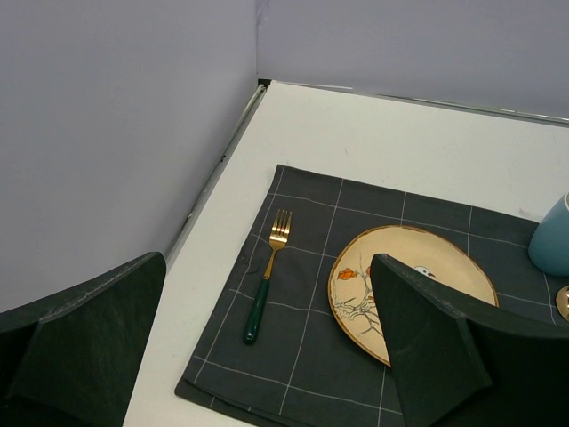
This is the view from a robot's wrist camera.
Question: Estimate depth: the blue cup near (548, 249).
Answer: 17.1 inches.

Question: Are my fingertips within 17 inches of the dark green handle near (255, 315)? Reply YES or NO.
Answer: YES.

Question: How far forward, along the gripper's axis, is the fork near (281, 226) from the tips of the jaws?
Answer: 8.9 inches.

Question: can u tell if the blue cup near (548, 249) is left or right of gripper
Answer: Right.

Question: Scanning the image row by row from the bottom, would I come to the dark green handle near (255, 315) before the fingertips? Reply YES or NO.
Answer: YES.

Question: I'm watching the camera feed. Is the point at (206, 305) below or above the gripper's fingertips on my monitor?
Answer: Below.

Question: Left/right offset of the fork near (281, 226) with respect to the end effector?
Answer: 0.2 inches to the right.

